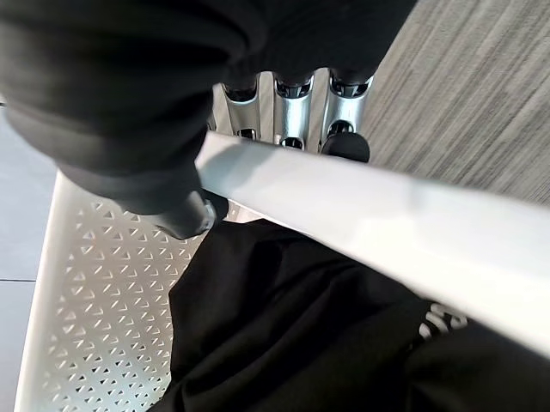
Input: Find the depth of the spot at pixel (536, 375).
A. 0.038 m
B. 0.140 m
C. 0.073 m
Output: C.
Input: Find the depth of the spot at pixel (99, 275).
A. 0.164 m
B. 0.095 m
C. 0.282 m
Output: A.
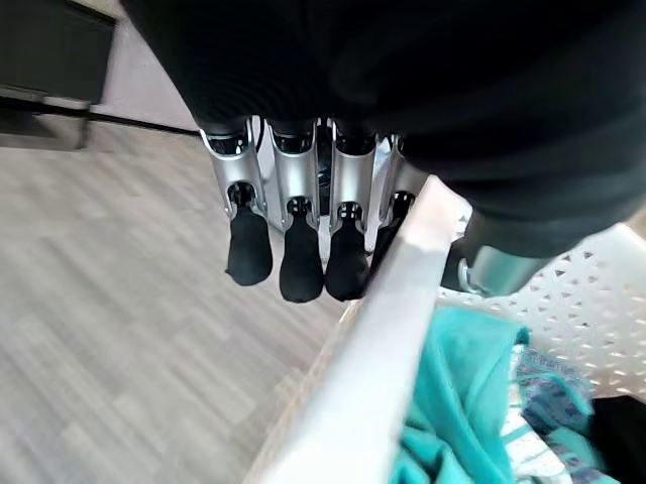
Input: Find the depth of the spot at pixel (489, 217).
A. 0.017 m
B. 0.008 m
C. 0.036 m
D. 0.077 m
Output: D.
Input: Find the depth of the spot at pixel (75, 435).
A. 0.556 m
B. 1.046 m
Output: A.
